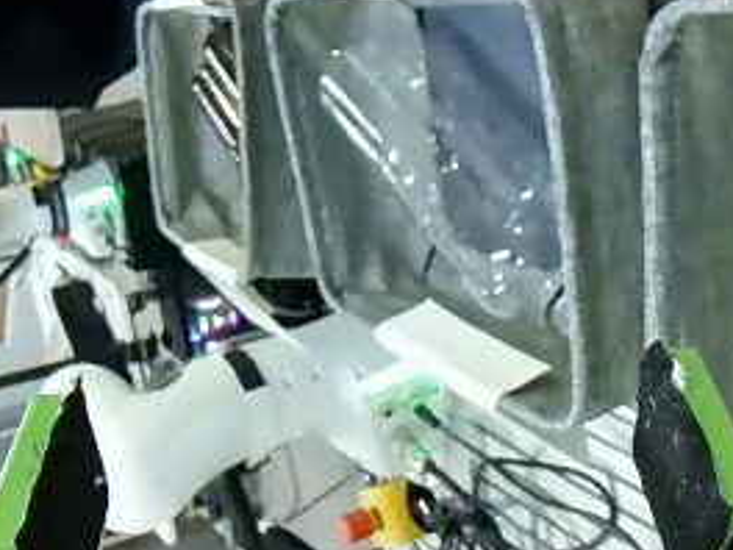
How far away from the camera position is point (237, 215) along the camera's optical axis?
3.196 feet

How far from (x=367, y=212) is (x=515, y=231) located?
12.7 cm

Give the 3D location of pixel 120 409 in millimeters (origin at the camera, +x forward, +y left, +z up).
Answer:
(899, 221, -125)

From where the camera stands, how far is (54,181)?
6.823ft

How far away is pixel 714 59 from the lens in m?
0.366

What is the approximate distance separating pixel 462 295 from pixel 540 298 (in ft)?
0.271

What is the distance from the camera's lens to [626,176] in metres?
0.437

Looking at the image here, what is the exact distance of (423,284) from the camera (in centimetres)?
70.0

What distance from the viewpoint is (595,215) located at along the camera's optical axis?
0.433m

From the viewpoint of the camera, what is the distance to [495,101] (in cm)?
59.2

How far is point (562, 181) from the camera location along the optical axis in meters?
0.421

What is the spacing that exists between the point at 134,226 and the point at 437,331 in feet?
4.973

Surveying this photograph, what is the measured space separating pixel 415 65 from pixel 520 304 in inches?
6.84

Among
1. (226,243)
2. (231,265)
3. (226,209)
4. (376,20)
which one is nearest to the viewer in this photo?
(376,20)

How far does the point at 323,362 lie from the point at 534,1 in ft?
2.126

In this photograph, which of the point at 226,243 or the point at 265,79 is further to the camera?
the point at 226,243

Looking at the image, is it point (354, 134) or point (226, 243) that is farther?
point (226, 243)

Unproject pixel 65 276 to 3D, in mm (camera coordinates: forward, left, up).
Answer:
(2185, 666, -11)

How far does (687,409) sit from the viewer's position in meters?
0.125

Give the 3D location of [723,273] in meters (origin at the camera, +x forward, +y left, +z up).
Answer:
(0.404, -0.148, -0.002)

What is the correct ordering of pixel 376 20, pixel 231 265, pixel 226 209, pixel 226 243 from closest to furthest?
1. pixel 376 20
2. pixel 231 265
3. pixel 226 243
4. pixel 226 209

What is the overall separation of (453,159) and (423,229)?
2.68 inches
